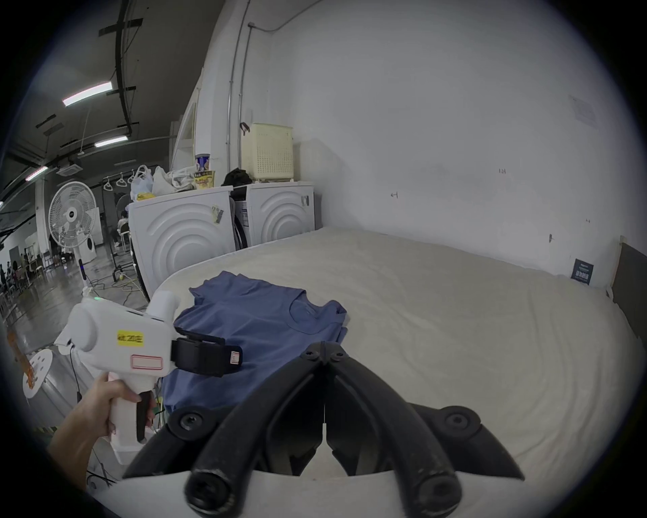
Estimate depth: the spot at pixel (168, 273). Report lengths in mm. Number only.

749

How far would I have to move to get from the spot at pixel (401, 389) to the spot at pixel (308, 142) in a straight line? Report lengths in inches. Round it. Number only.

68

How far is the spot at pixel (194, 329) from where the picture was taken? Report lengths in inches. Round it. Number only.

14

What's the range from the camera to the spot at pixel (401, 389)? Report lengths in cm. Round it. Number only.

23

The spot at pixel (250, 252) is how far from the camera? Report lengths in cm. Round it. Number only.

84

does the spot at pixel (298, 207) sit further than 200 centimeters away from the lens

Nope.

